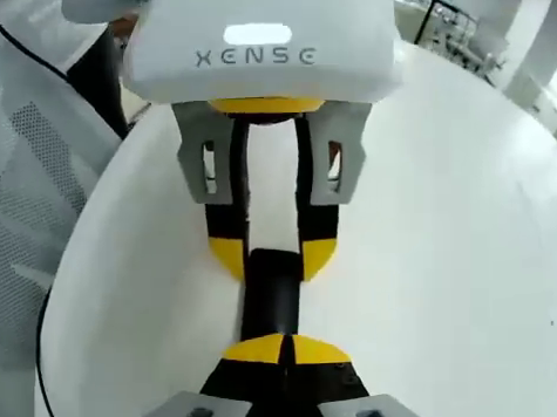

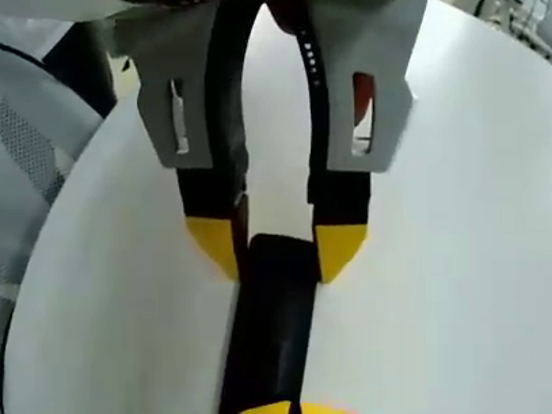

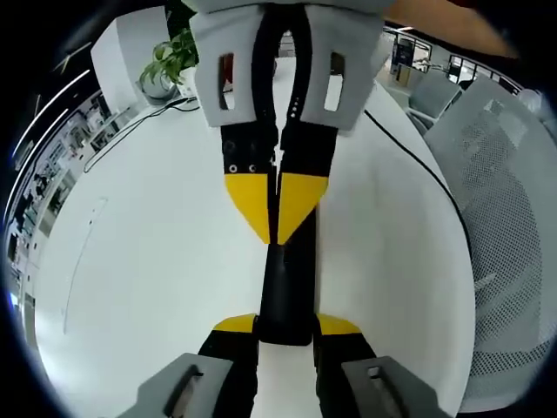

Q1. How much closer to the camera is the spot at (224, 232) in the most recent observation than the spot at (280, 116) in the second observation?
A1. 0.043 m

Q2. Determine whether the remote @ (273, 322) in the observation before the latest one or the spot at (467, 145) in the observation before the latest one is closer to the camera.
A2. the remote @ (273, 322) in the observation before the latest one

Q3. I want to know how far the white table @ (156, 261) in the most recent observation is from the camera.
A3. 0.157 m

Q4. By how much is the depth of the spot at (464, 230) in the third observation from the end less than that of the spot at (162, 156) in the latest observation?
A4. 0.057 m

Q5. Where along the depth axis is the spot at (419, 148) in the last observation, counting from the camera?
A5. 0.233 m

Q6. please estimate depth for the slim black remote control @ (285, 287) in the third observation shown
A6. 0.129 m

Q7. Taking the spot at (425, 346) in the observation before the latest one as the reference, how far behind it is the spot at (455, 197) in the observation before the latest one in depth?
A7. 0.047 m

